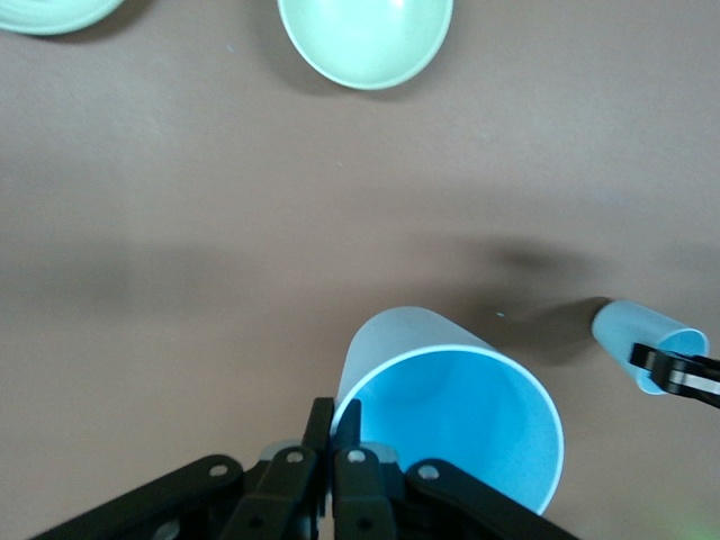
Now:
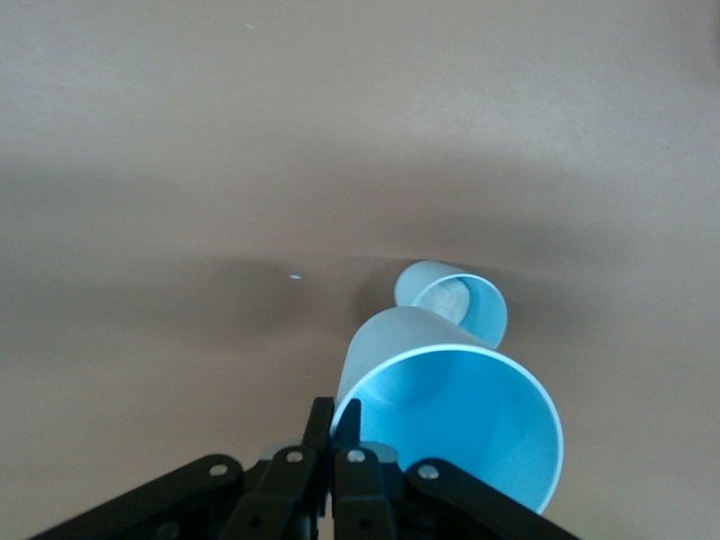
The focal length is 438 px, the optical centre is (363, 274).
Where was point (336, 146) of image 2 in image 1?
[537, 217]
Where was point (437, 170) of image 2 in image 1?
[607, 229]
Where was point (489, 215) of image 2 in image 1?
[643, 259]
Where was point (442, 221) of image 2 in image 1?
[608, 266]
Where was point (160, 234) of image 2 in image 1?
[407, 288]
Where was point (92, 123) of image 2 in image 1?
[369, 211]
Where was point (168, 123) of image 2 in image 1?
[421, 208]
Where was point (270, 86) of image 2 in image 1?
[495, 176]
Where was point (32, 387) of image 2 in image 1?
[304, 406]
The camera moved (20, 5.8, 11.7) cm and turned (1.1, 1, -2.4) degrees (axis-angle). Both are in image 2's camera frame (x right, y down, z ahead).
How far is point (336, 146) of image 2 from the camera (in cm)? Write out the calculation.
Match in image 1: (537, 217)
Lens distortion: small
Without the rotation = (537, 217) rotated by (-1.1, -1, 2.4) degrees = (530, 233)
Parallax in x = 530 - 336 = 194 px
Pixels from centre = 530 - 363 = 167 px
Depth = (focal length * move right - pixels from centre * move ahead) / parallax = (438 * 20 - 167 * 11.7) / 194 = (8760 - 1953.9) / 194 = 6806.1 / 194 = 35.1 cm
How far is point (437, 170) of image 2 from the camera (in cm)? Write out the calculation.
Match in image 1: (607, 229)
Lens distortion: small
Without the rotation = (607, 229) rotated by (-1.1, -1, 2.4) degrees = (598, 248)
Parallax in x = 598 - 437 = 161 px
Pixels from centre = 598 - 363 = 235 px
Depth = (focal length * move right - pixels from centre * move ahead) / parallax = (438 * 20 - 235 * 11.7) / 161 = (8760 - 2749.5) / 161 = 6010.5 / 161 = 37.3 cm
